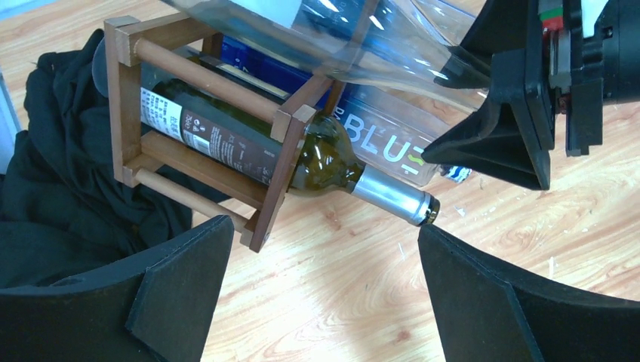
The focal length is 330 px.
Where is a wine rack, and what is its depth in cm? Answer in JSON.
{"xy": [139, 41], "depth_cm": 19.0}
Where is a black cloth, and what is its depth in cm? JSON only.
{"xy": [78, 222], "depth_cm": 36.4}
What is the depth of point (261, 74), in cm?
33.1
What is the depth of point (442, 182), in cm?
42.6
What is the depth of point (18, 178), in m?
0.356
